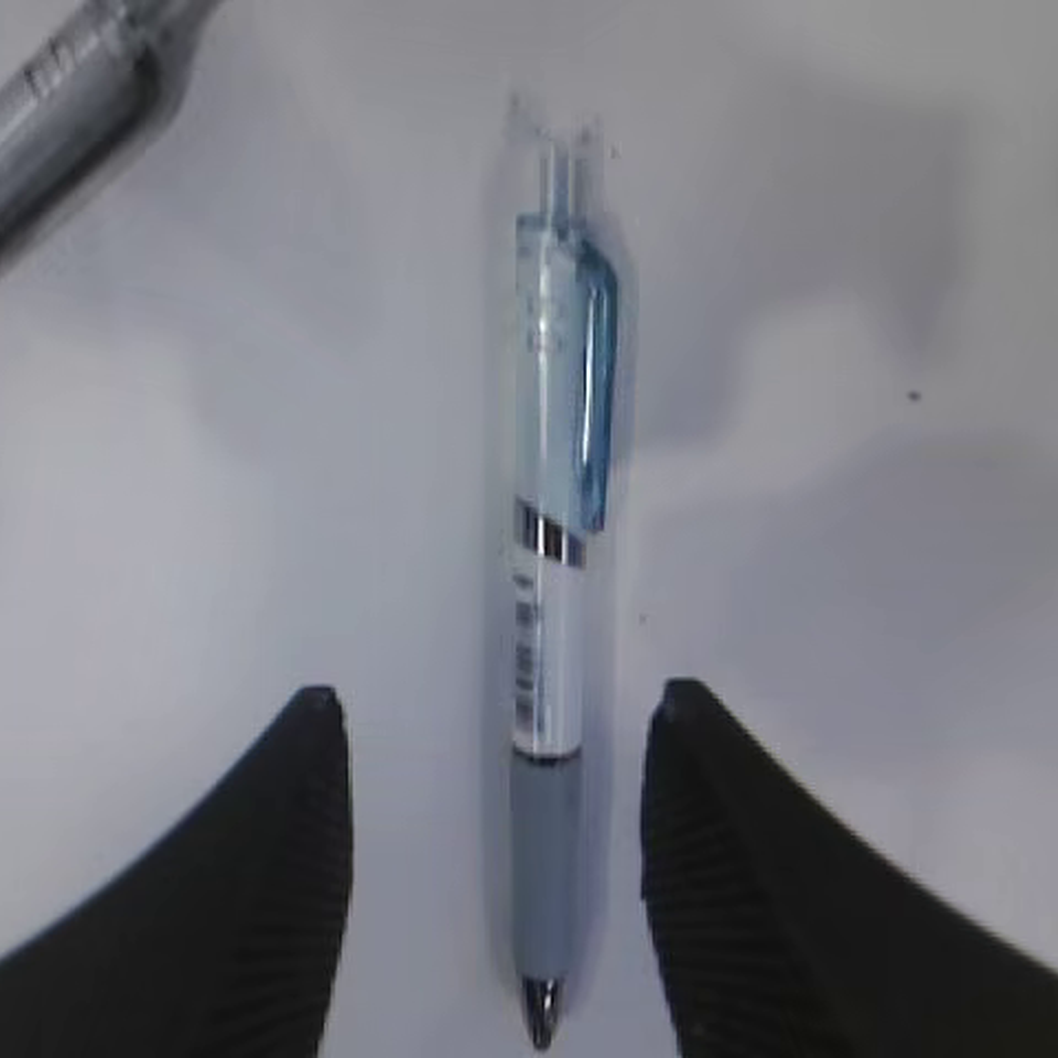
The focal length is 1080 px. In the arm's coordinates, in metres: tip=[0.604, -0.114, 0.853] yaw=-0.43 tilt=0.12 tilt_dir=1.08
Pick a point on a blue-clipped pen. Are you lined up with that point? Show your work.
Blue-clipped pen: pixel (552, 574)
Spot straight below the gripper: (481, 531)
Offset right in the image ≈ 0.011 m
Offset up in the image ≈ -0.005 m
Image right, in the arm's axes = (cos(yaw), sin(yaw)) = (cos(-0.43), sin(-0.43)) = (0.909, -0.417)
Image up, in the arm's axes = (-sin(yaw), cos(yaw)) = (0.417, 0.909)
Move = offset right · image right + offset up · image up = 0.011 · (0.909, -0.417) + (-0.005) · (0.417, 0.909) = (0.008, -0.009) m
Target = tip + move = (0.604, -0.114) + (0.008, -0.009) = (0.612, -0.123) m
Distance to move = √(0.008² + (-0.009)²) = 0.012 m
Lined up (within 0.02 m)? 0.012 < 0.02, so yes
